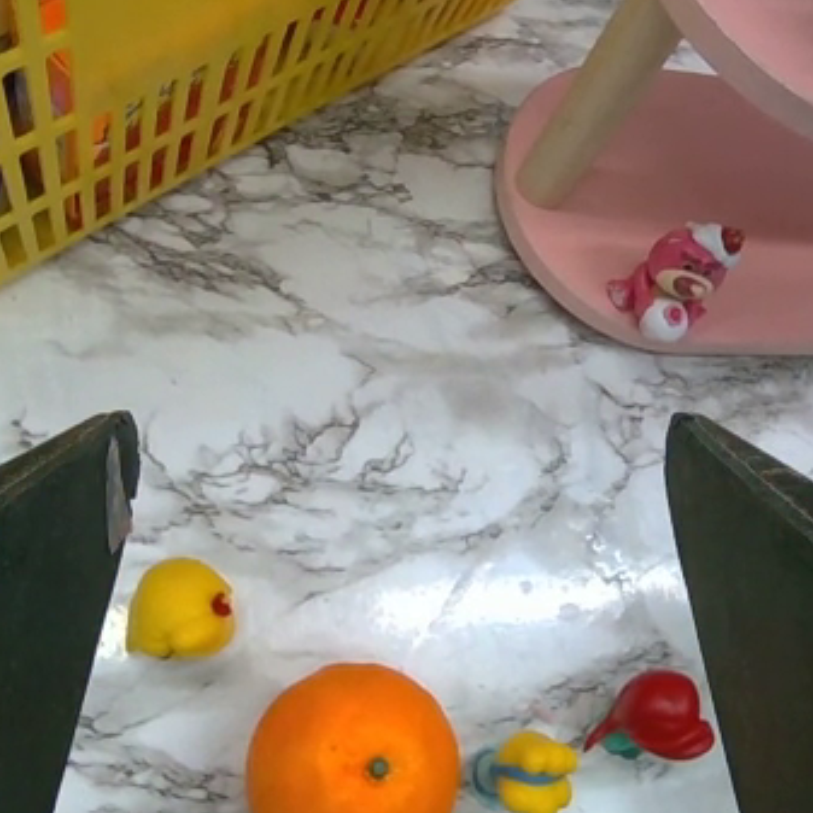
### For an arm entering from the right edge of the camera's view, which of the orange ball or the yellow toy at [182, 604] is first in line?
the orange ball

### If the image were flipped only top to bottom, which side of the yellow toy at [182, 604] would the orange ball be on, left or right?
right

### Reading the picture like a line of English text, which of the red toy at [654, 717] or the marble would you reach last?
the red toy

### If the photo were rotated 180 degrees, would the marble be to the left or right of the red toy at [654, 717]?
right

